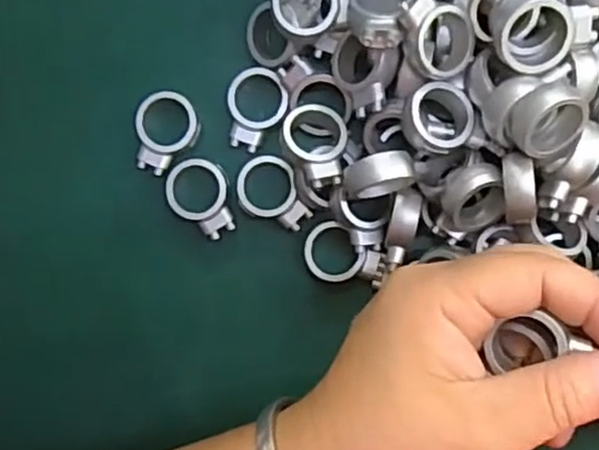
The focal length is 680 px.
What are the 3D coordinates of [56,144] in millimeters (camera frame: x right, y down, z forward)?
(-107, -35, 305)

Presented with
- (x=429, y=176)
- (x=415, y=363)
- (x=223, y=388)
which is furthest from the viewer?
(x=223, y=388)

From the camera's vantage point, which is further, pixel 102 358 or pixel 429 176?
pixel 102 358

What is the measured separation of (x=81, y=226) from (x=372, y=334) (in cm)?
15.9

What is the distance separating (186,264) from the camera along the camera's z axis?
301 mm

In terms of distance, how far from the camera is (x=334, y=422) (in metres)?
0.20

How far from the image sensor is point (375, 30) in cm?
24.3

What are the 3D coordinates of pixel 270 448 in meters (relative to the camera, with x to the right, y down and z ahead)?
(-0.009, 0.072, 0.218)

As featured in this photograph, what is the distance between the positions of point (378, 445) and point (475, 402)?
0.101 feet

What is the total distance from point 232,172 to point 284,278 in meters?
0.05

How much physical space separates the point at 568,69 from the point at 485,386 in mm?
116

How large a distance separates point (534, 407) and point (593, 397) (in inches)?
0.68

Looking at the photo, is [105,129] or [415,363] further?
[105,129]

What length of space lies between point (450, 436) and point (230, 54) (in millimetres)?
184

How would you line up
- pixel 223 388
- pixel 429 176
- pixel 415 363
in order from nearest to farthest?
pixel 415 363
pixel 429 176
pixel 223 388

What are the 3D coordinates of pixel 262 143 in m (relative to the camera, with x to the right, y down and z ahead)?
(-0.015, -0.034, 0.290)

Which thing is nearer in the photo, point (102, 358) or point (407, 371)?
point (407, 371)

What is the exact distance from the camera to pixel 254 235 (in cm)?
29.3

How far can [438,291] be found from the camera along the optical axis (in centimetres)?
20.1

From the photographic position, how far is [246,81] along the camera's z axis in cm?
29.1

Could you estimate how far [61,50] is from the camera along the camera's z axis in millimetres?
304

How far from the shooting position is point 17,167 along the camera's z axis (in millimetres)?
307

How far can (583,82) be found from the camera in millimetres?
242
